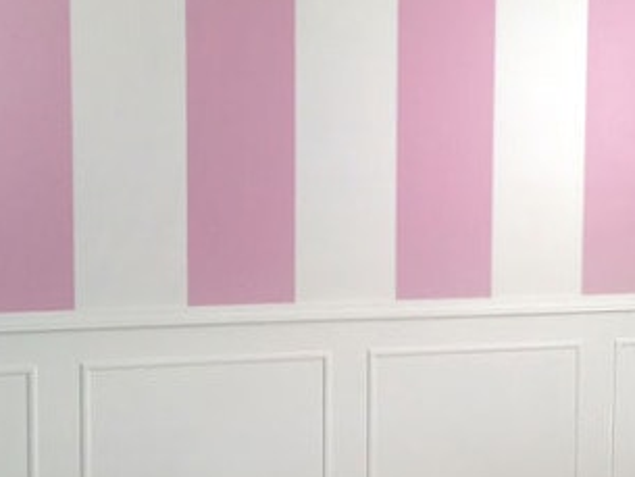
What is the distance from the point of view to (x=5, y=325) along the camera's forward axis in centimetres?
328

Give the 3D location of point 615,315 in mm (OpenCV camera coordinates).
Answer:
(989, 256, 3875)

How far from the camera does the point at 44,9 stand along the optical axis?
3280 mm

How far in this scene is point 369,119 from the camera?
11.8ft

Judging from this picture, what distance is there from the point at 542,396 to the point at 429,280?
0.56 metres

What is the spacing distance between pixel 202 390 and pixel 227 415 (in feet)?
0.36

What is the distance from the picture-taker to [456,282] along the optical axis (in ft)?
12.2

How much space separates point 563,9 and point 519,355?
1119mm

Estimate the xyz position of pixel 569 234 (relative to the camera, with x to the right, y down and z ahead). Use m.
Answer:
(0.82, -0.01, 3.81)

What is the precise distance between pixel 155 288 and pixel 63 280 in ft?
0.86

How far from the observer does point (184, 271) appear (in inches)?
135

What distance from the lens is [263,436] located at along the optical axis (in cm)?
354

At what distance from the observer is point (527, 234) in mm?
3765

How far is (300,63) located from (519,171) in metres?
0.80

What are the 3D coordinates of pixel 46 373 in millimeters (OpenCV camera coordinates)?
(-772, 386, 3333)

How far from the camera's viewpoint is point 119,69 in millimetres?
3347

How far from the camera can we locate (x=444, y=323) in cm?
370

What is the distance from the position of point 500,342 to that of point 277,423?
2.54ft
